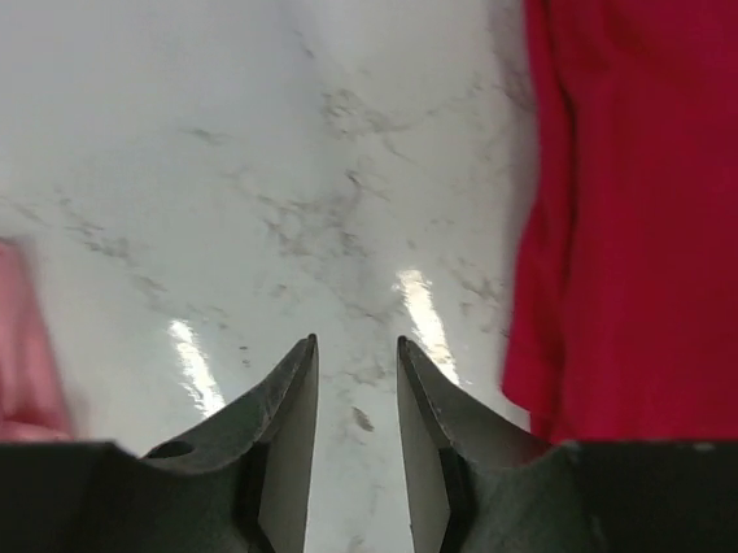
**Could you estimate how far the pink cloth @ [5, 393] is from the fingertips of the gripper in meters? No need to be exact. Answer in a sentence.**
The gap is 0.14 m.

